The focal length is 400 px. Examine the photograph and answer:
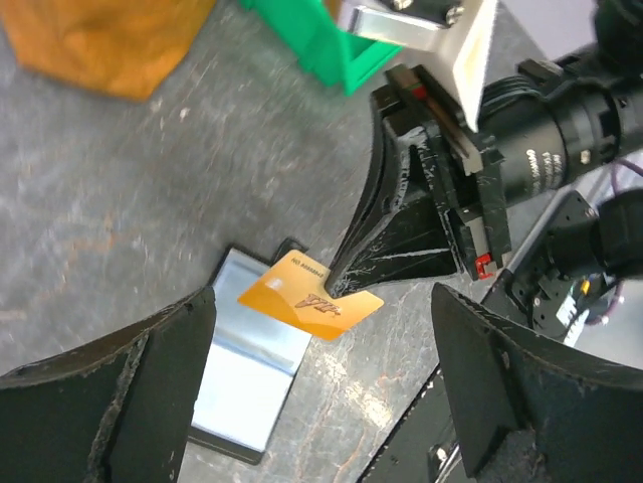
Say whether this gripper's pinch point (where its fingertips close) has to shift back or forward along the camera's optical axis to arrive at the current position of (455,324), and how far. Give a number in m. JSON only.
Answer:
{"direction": "back", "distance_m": 0.028}

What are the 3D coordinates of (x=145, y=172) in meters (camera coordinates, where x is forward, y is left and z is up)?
(0.341, 0.159, 0.061)

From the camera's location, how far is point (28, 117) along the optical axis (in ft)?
1.040

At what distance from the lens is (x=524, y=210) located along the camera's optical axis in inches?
19.71

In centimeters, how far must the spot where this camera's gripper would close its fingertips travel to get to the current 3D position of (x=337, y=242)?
24.5

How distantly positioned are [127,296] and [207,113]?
0.182 m

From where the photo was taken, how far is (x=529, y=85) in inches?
7.01

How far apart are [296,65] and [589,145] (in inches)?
12.88

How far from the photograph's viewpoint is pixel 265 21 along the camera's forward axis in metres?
0.419

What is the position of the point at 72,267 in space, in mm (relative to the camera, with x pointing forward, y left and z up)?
(305, 199, -19)

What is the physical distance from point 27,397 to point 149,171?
1.049 feet

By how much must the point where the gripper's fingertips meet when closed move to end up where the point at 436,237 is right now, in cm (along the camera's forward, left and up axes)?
(6.2, -6.0, 2.2)

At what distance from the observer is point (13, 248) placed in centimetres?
29.4

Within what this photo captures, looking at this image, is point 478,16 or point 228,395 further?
point 228,395

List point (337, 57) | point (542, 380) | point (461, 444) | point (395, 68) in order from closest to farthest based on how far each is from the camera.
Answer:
point (542, 380), point (461, 444), point (395, 68), point (337, 57)

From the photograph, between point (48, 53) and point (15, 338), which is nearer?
point (15, 338)

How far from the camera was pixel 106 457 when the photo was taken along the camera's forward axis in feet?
0.247

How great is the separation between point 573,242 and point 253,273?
1.190 feet

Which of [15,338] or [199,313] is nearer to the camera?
[199,313]

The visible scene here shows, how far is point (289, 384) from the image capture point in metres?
0.339

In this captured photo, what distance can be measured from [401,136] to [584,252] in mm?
383

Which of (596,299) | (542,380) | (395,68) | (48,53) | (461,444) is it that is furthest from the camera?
(596,299)

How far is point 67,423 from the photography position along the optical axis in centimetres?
6.4

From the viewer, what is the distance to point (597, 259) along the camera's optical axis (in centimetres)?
42.7

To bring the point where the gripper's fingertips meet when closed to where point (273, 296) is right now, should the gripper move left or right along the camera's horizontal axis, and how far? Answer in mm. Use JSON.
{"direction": "left", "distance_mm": 30}

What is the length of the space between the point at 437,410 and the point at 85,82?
0.435 metres

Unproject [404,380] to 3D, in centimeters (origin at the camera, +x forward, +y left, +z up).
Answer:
(38.7, -7.6, -13.6)
